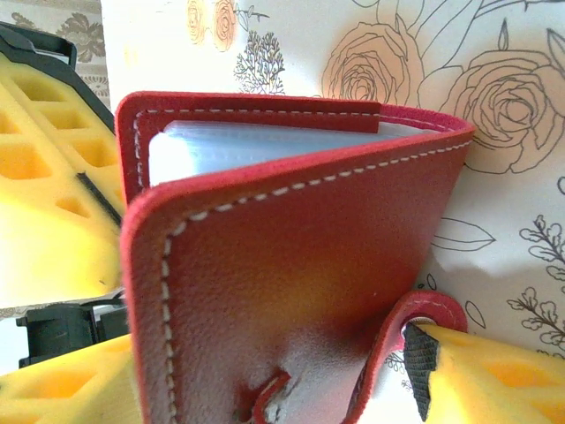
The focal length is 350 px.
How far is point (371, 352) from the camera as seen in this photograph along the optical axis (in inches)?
3.81

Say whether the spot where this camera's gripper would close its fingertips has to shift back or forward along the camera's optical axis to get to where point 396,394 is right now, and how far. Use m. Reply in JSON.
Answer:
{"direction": "forward", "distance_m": 0.020}

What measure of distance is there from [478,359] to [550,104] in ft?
0.172

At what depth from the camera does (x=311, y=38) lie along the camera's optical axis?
0.395 ft

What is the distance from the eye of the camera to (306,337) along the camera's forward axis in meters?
0.072

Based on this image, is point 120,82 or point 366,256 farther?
point 120,82

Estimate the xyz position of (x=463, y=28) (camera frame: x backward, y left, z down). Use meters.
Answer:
(-0.077, -0.041, -0.041)

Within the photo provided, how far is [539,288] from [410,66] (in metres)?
0.061

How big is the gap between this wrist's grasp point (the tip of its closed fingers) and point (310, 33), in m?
0.102

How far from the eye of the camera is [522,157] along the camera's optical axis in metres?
0.072

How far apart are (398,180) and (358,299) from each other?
30 millimetres

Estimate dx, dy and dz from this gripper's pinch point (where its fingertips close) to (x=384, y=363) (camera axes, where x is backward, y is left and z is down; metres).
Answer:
(-0.022, -0.032, 0.016)

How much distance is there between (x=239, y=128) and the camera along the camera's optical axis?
7.4 centimetres

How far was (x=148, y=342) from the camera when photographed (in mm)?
46

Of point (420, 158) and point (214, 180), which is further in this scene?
point (420, 158)

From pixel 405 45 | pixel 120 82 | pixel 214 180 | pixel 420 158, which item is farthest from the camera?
pixel 120 82

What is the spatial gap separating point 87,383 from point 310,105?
0.248 feet

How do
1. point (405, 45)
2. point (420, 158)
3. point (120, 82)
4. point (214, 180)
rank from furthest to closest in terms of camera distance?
point (120, 82) → point (405, 45) → point (420, 158) → point (214, 180)

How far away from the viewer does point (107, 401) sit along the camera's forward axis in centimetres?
6.1

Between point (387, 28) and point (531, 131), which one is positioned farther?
point (387, 28)

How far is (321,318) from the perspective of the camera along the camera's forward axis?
0.072m

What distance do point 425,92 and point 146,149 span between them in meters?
0.070

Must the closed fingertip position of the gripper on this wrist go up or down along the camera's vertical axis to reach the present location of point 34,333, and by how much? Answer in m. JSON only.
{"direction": "down", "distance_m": 0.091}

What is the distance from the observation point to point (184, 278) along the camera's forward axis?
0.146 feet

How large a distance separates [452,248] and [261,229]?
0.202 feet

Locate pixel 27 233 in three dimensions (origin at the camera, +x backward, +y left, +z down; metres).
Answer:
(-0.068, 0.051, 0.004)

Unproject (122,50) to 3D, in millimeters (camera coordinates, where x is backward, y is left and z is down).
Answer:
(-388, 185, -183)
